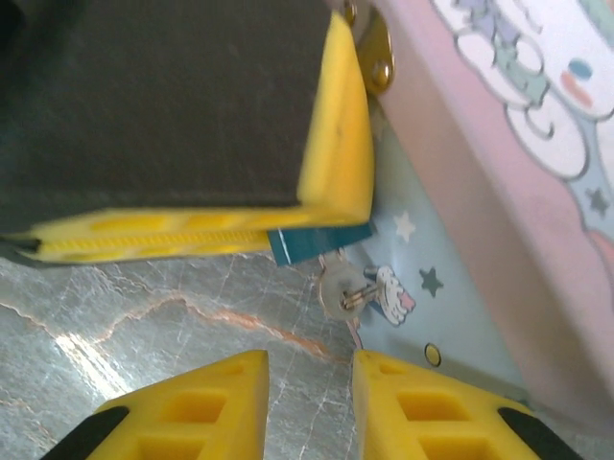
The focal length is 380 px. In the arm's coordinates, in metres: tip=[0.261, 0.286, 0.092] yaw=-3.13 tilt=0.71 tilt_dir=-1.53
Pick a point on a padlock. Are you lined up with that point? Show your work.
Padlock: pixel (338, 289)
Spot straight below the gripper: (315, 349)
Error right in the picture ≈ 0.007 m
Error up in the picture ≈ 0.020 m
Picture right, in the arm's axes = (cos(yaw), sin(yaw)) = (cos(-3.13), sin(-3.13)) = (-1.000, -0.012)
Picture up, in the arm's axes = (-sin(yaw), cos(yaw)) = (0.012, -1.000)
Move = error right · picture right + error up · picture up = 0.007 · (-1.000, -0.012) + 0.020 · (0.012, -1.000) = (-0.007, -0.020) m
Target = tip + move = (0.261, 0.286) + (-0.007, -0.020) = (0.254, 0.266) m
Length of the move = √((-0.007)² + (-0.020)²) = 0.021 m
Lined up (within 0.02 m)? 0.021 ≥ 0.02, so no
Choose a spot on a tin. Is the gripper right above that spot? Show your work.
Tin: pixel (499, 220)
Spot straight below the gripper: (315, 349)
Error right in the picture ≈ 0.031 m
Error up in the picture ≈ 0.027 m
Picture right, in the arm's axes = (cos(yaw), sin(yaw)) = (cos(-3.13), sin(-3.13)) = (-1.000, -0.012)
Picture up, in the arm's axes = (-sin(yaw), cos(yaw)) = (0.012, -1.000)
Move = error right · picture right + error up · picture up = 0.031 · (-1.000, -0.012) + 0.027 · (0.012, -1.000) = (-0.031, -0.027) m
Target = tip + move = (0.261, 0.286) + (-0.031, -0.027) = (0.230, 0.259) m
Length of the move = √((-0.031)² + (-0.027)²) = 0.041 m
Lined up (within 0.02 m)? 0.041 ≥ 0.02, so no
